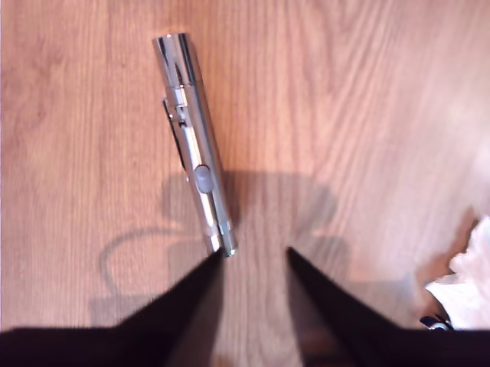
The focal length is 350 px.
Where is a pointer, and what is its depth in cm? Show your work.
Location: (193, 141)
Edge pixels: (178, 150), (216, 141)
Size in the image = √((216 − 178)² + (150 − 141)²) = 39 px
Physical size ≈ 1.9 cm
Distance = focal length × physical size / size in the image = 350 × 1.9 / 39 = 17.1 cm
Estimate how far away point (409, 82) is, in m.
0.196
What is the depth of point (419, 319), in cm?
24.8
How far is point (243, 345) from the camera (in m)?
0.220
